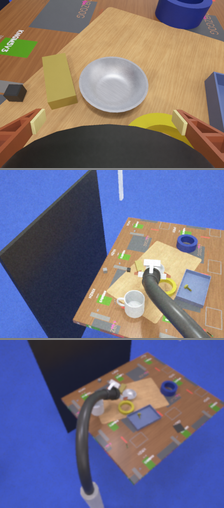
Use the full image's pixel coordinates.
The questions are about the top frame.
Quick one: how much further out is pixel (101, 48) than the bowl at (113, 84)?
2.1 inches
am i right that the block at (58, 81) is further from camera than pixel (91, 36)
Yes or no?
No
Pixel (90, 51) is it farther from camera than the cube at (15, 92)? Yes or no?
Yes
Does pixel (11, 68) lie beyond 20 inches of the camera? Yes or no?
No
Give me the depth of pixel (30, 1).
15.0 inches
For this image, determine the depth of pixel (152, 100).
8.9 inches
